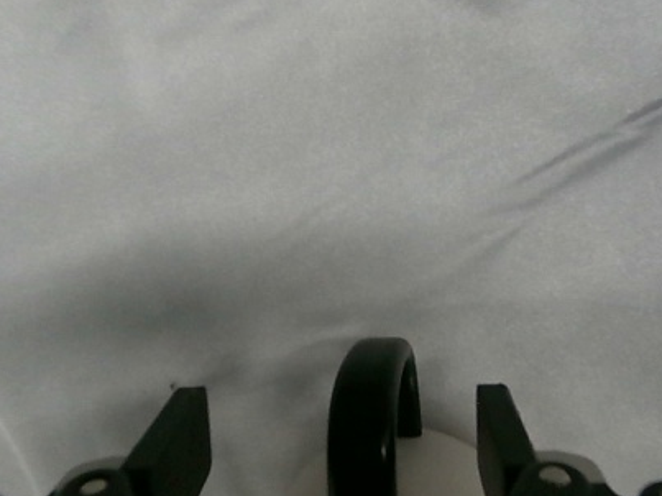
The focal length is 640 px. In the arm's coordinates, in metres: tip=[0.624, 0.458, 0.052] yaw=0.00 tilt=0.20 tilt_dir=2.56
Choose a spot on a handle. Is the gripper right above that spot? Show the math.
Handle: at (373, 429)
Spot straight below the gripper: (342, 408)
Gap right in the picture ≈ 0.011 m
Gap up in the picture ≈ 0.003 m
Picture right, in the arm's axes = (cos(yaw), sin(yaw)) = (cos(0.00), sin(0.00)) = (1.000, 0.000)
Picture up, in the arm's axes = (-sin(yaw), cos(yaw)) = (0.000, 1.000)
Move = gap right × picture right + gap up × picture up = 0.011 × (1.000, 0.000) + 0.003 × (0.000, 1.000) = (0.011, 0.003) m
New position = tip + move = (0.624, 0.458) + (0.011, 0.003) = (0.635, 0.461) m
Distance to move = √(0.011² + 0.003²) = 0.011 m
Lined up (within 0.02 m)? 0.011 < 0.02, so yes
